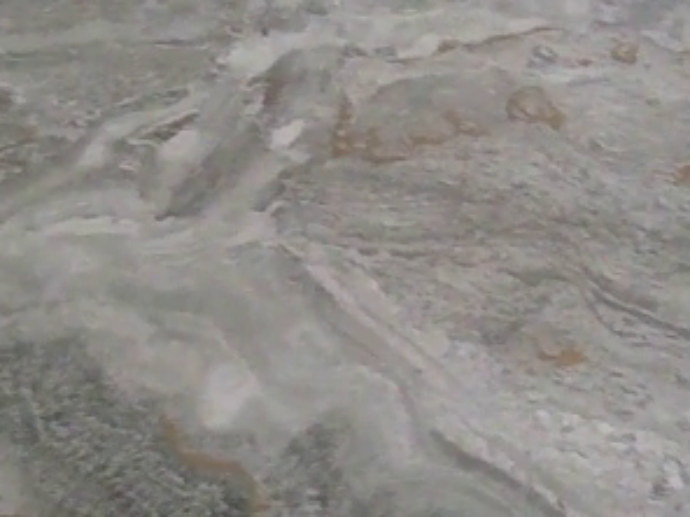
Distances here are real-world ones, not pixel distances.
Tell me the distance between point <425, 392> and point <294, 462>. 3 cm.
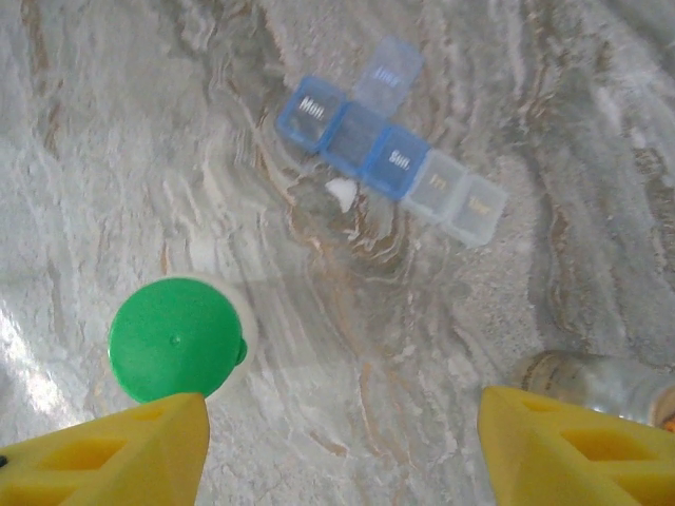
Tell me the distance between point <338, 414> and point <387, 177>. 14 cm.
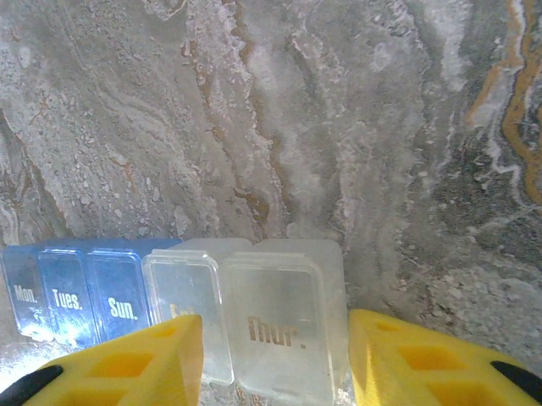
Tell me the distance between point <44, 25> and point <141, 203>. 10 cm.
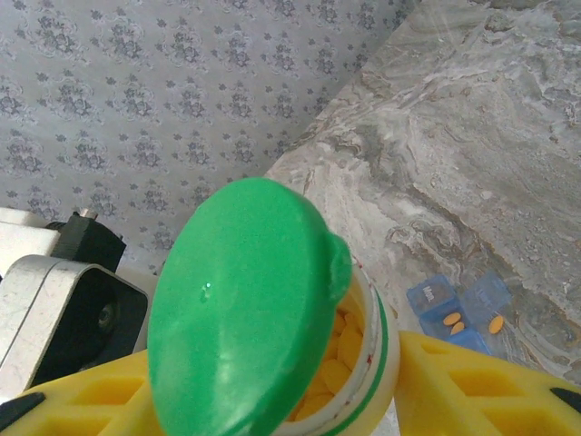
Tell me the distance between point <538, 28> and point <305, 97>. 38 cm.
